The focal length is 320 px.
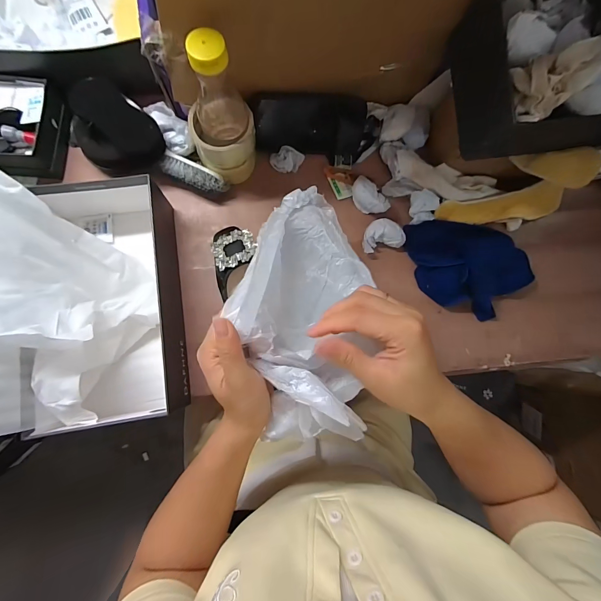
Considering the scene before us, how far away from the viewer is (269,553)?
0.852 ft

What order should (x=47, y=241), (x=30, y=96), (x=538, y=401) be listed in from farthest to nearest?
(x=538, y=401) → (x=30, y=96) → (x=47, y=241)

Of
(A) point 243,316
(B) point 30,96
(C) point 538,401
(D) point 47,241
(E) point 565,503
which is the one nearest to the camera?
(A) point 243,316

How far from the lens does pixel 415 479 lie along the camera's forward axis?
1.595ft

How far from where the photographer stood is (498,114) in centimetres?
34.8

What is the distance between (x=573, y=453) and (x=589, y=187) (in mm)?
793

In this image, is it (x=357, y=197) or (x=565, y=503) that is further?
(x=357, y=197)

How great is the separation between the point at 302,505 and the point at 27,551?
4.349ft

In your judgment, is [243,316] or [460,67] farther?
[460,67]

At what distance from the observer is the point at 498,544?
24.2 centimetres

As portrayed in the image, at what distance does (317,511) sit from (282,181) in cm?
43.8

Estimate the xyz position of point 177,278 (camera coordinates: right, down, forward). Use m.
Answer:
(-0.179, -0.031, 0.466)

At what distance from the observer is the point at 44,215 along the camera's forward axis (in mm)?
342

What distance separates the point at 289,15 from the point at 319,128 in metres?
0.295

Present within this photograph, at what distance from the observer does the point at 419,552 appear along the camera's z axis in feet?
0.822

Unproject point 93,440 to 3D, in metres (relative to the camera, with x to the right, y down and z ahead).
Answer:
(-0.758, 0.513, 1.170)

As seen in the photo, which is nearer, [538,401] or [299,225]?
[299,225]

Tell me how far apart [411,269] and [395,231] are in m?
0.066

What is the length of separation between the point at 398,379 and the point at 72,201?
1.743ft

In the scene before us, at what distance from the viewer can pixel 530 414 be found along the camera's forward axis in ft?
3.406

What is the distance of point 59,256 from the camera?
358 millimetres

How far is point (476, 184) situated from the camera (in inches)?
19.22

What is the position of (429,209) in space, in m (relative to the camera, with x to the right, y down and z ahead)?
(0.198, -0.138, 0.489)
